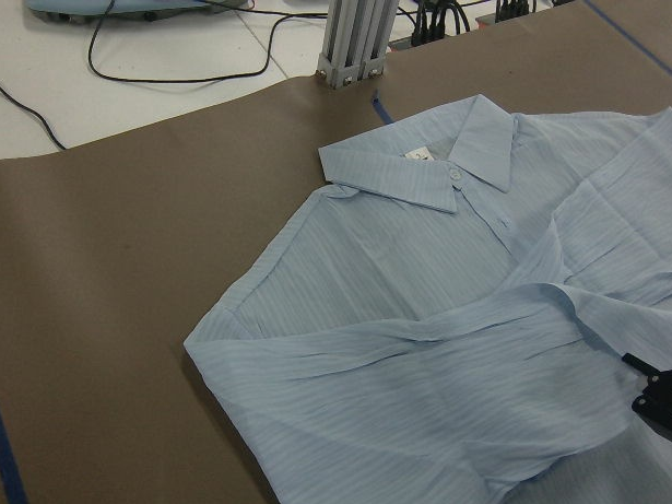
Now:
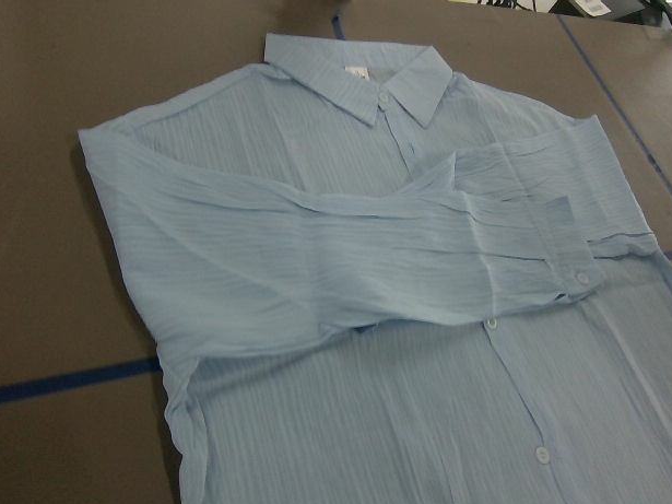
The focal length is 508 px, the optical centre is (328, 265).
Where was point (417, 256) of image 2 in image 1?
[555, 355]
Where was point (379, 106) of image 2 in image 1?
[454, 186]
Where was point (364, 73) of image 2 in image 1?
[425, 154]
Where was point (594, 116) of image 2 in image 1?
[669, 107]
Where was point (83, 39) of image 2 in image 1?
[146, 229]
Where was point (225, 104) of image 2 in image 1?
[305, 248]
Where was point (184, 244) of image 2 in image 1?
[322, 434]
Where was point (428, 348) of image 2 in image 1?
[604, 464]
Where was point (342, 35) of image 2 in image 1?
[389, 118]
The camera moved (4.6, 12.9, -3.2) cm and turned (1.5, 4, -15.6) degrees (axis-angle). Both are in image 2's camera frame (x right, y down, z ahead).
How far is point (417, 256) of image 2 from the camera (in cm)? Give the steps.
In image 1: (555, 355)
Lens distortion: small
Without the rotation = (555, 355) rotated by (-1.5, -4, 15.6) degrees = (482, 418)
Shift in y = 418 - 256 = 162 px
Pixels from centre = 418 - 265 = 153 px
Depth = (focal length × move down - pixels from centre × move ahead) / shift = (508 × 12.9 - 153 × (-3.2)) / 162 = (6553.2 - (-489.6)) / 162 = 7042.8 / 162 = 43.5 cm
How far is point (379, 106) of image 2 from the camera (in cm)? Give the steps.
In image 1: (454, 186)
Lens distortion: small
Without the rotation = (454, 186) rotated by (-1.5, -4, 15.6) degrees = (431, 232)
Shift in y = 232 - 106 = 126 px
Pixels from centre = 232 - 265 = -33 px
Depth = (focal length × move down - pixels from centre × move ahead) / shift = (508 × 12.9 - (-33) × (-3.2)) / 126 = (6553.2 - 105.6) / 126 = 6447.6 / 126 = 51.2 cm
